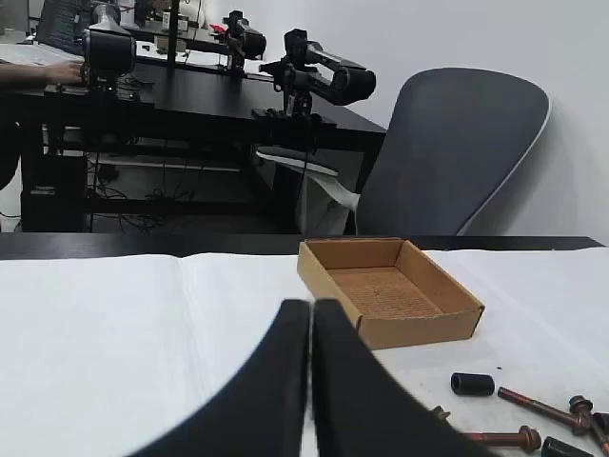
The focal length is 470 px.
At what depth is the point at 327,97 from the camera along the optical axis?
1.272m

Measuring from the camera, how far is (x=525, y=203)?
1.078m

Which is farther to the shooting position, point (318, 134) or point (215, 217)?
point (215, 217)

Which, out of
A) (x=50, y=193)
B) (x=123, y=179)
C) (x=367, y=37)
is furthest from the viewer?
(x=123, y=179)

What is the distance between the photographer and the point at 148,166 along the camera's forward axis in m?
2.943

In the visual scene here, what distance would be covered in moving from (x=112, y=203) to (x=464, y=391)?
2.049 m

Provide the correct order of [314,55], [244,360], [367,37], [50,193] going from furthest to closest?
[367,37], [50,193], [314,55], [244,360]

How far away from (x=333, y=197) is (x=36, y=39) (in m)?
1.177

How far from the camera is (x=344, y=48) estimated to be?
1909mm

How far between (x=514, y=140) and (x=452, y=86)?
0.285 metres

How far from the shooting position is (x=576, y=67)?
954mm

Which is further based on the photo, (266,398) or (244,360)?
(244,360)

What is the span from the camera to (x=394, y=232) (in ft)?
4.061

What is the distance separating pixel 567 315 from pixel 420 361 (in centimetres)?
25.7

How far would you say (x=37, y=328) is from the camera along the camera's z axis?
39.9cm

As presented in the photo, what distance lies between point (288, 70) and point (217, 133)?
0.286m

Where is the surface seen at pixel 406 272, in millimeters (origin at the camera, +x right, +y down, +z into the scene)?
(130, 83, 605)

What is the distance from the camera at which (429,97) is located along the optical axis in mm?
1275

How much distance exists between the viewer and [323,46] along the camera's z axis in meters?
2.098

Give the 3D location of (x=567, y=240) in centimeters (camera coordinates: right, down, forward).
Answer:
(47.5, 5.8, 86.0)

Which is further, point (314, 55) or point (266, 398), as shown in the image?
point (314, 55)

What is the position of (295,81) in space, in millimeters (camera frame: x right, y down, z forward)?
(-29, -366, 1357)

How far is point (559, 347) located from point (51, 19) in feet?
5.839
